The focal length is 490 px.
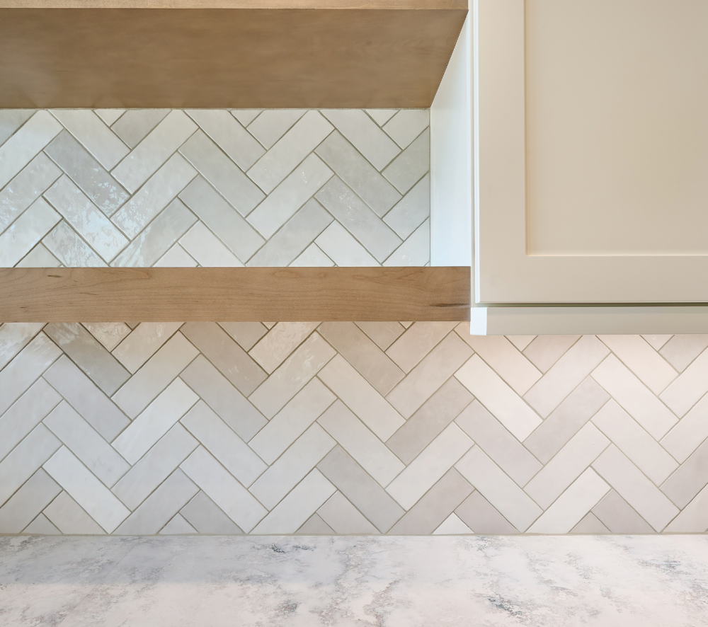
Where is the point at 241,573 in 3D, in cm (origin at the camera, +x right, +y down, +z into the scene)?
(-21, 49, 92)

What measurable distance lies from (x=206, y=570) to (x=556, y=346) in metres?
0.86

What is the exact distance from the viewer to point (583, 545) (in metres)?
1.03

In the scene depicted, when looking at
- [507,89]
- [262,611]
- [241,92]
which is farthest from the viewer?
[241,92]

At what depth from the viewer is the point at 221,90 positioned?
100cm

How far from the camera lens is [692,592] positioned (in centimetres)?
87

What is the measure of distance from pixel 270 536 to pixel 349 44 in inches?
38.9

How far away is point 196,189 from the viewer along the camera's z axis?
1.09 meters

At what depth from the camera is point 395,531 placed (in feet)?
3.51

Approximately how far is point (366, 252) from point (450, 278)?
0.41 metres

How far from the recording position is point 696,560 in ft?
3.23

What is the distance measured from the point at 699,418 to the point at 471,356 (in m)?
0.53

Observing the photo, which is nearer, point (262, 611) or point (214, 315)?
point (214, 315)

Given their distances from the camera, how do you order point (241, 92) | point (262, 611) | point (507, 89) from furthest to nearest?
point (241, 92) → point (262, 611) → point (507, 89)

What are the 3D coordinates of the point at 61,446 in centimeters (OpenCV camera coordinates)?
(-64, 29, 106)

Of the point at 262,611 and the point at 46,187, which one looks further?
the point at 46,187

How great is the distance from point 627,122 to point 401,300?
1.35ft

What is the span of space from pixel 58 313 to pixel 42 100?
640 mm

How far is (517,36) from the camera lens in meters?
0.69

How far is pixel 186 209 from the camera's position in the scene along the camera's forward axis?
1.09 m

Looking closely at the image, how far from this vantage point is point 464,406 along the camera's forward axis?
3.55ft

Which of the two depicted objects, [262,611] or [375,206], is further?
[375,206]

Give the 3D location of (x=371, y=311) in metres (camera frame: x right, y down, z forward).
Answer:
(0.02, 0.00, 0.69)
